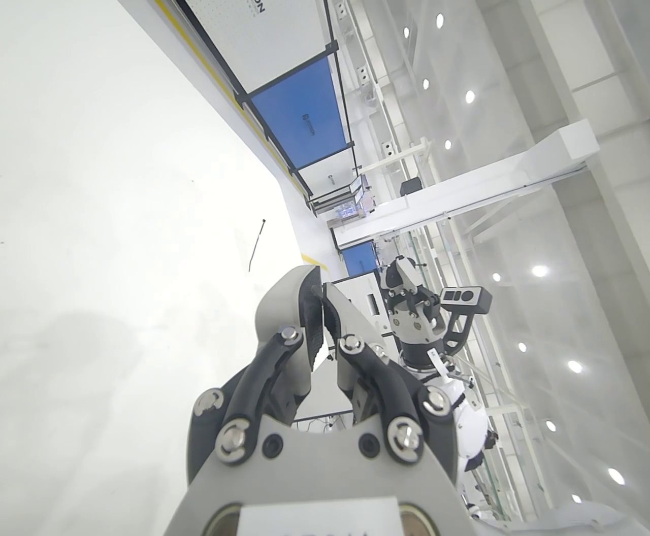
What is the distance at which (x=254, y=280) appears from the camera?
41.3 centimetres

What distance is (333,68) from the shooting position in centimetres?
273.7

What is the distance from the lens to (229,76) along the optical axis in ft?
5.77

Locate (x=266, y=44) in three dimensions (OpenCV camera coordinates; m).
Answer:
(-0.392, -1.700, 1.607)

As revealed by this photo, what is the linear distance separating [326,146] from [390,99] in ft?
10.29

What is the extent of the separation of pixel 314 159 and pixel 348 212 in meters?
1.42

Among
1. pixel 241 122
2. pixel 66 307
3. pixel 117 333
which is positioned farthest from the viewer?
pixel 241 122

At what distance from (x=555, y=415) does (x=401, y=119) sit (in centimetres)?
578.4

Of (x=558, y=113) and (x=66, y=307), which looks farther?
(x=558, y=113)

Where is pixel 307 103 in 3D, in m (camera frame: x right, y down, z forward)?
(-0.125, -1.703, 2.166)

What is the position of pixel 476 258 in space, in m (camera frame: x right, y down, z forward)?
(2.935, -0.458, 4.342)

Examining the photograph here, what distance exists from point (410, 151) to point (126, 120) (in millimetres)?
5188

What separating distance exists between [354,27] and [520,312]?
593.5 centimetres

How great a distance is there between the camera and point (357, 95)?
4.57 m

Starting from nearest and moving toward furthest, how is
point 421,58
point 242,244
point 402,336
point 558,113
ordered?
point 402,336, point 242,244, point 558,113, point 421,58

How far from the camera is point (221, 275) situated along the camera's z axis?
329 millimetres

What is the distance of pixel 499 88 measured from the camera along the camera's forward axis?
279.8cm

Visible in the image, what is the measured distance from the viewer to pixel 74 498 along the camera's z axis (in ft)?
0.41

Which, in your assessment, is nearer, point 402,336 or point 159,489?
point 159,489

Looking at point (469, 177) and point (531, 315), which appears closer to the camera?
point (469, 177)

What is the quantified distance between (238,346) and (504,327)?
16.449 ft

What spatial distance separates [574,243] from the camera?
2.52 meters

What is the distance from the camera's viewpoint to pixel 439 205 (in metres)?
3.19
